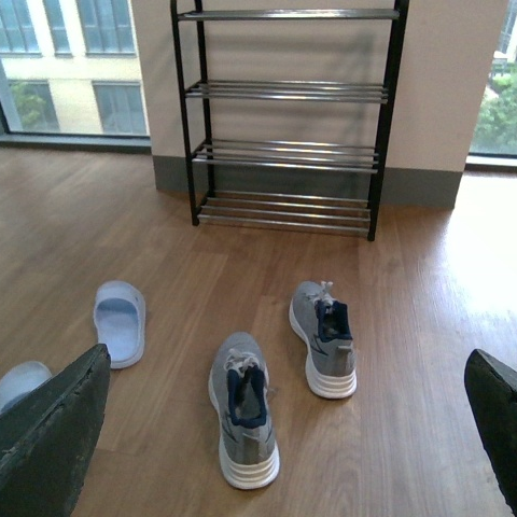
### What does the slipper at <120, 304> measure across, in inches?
I'd put it at 3.9in.

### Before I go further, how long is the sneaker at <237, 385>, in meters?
It's about 0.250m long.

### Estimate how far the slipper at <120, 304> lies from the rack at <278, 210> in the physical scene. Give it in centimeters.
They're about 63.1cm apart.

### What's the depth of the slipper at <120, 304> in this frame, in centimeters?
Depth: 88.0cm.

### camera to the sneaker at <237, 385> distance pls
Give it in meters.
The camera is 0.617m from the sneaker at <237, 385>.

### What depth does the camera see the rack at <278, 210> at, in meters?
The camera is 1.341m from the rack at <278, 210>.

